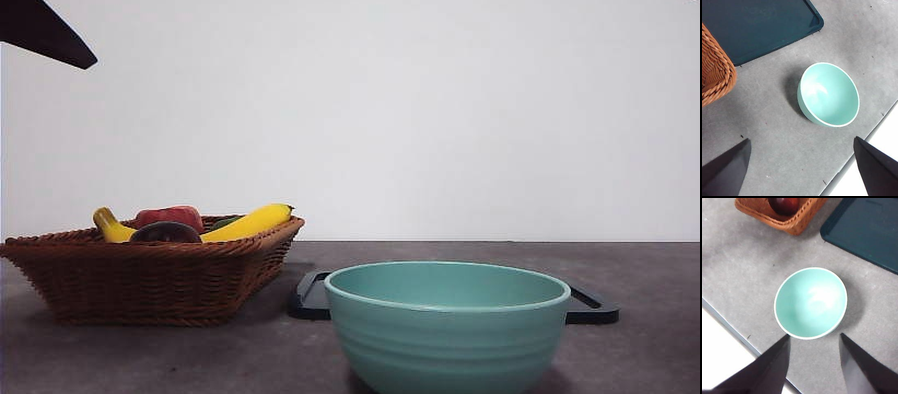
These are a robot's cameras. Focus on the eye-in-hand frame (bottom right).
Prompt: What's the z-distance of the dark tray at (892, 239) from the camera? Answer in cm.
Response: 33.7cm

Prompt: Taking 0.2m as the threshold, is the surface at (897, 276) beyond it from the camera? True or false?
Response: true

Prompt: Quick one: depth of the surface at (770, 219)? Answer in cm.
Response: 37.6cm

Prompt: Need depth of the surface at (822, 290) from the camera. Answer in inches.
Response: 13.9in

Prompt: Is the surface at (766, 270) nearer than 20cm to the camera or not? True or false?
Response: false

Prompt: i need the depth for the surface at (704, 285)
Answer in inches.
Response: 17.9in

